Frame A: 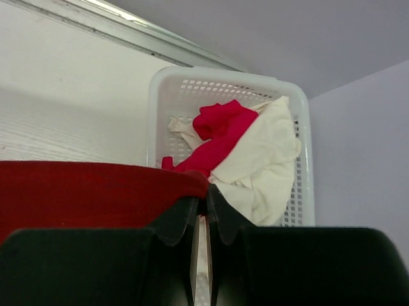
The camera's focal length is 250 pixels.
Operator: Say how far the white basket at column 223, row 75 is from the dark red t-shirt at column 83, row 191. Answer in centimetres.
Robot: 29.8 centimeters.
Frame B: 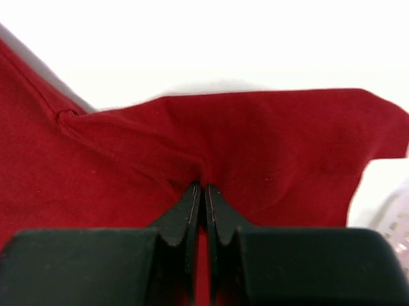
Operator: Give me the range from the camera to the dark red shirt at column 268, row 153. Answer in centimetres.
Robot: 15.5 centimeters.
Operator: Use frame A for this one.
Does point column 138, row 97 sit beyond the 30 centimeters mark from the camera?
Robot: Yes.
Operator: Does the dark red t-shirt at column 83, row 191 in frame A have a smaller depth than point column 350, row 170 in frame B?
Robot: Yes.
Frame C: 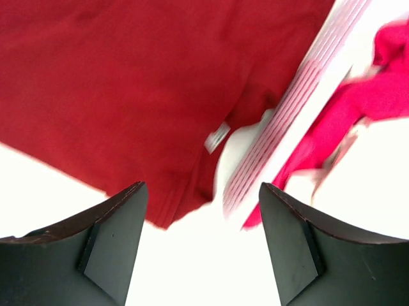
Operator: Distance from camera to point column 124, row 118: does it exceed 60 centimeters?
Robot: No.
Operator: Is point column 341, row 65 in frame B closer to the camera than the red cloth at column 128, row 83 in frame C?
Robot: Yes.
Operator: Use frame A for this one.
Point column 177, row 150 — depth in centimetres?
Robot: 43.8 centimeters.
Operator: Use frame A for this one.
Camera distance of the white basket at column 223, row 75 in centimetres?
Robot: 38.3 centimeters.
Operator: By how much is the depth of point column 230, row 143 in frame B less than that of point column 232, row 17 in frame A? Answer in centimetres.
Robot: 23.1 centimeters.
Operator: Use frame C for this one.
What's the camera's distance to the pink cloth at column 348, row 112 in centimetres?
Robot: 25.5 centimeters.
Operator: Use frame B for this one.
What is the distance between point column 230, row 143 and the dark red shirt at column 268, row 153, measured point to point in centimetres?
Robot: 2.5 centimeters.
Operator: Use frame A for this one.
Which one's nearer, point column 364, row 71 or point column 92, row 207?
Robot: Point column 92, row 207.
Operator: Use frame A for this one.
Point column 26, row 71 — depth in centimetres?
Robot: 38.7 centimeters.
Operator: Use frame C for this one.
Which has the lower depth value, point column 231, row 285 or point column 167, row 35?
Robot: Point column 167, row 35.
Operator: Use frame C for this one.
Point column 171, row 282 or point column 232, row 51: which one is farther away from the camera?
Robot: Point column 171, row 282.
